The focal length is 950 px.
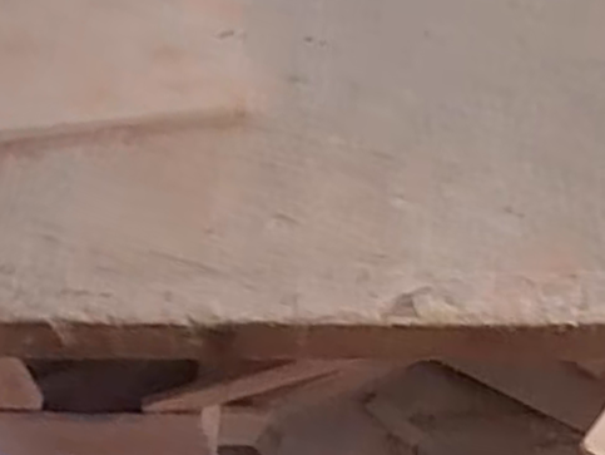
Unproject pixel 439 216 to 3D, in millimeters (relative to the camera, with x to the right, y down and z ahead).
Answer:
(99, -8, 689)

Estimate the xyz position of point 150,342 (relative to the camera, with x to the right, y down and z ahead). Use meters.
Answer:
(-0.104, 0.079, 0.671)

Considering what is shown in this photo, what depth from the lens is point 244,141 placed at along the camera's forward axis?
0.742 metres

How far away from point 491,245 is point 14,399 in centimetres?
49.8

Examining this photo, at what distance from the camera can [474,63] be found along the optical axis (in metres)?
0.779

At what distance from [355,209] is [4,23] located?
0.365 m

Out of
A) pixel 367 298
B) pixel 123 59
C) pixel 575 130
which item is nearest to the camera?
pixel 367 298

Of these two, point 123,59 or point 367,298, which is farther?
point 123,59

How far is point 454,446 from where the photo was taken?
1407 millimetres

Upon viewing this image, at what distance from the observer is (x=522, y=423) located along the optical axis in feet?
4.586

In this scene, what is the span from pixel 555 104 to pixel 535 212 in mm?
109

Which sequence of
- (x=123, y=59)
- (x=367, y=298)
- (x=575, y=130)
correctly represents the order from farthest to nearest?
(x=123, y=59)
(x=575, y=130)
(x=367, y=298)

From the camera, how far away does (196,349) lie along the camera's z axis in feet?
2.215

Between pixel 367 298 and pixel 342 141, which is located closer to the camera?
pixel 367 298

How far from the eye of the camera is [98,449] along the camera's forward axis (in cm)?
94.0

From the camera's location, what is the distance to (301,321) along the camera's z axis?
0.639 m

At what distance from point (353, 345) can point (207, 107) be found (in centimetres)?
23.0

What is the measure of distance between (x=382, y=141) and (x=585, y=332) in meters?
0.218

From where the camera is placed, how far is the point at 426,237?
0.677 m

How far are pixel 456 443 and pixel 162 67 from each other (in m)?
0.836

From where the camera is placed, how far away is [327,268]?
66.8 cm

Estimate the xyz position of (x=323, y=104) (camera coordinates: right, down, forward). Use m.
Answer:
(0.018, -0.099, 0.765)

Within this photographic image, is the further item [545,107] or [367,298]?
[545,107]
